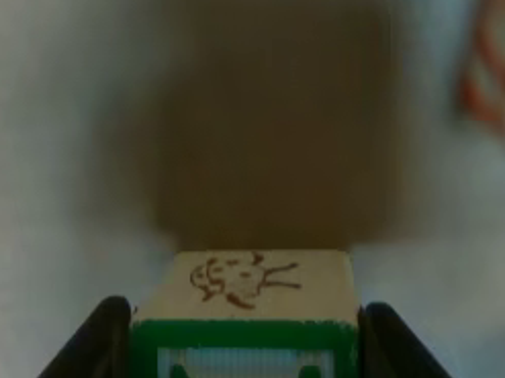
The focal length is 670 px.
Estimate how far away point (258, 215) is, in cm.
11.3
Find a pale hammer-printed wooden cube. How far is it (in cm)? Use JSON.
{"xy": [246, 321], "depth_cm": 7.6}
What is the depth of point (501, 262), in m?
0.111
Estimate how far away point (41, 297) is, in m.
0.117
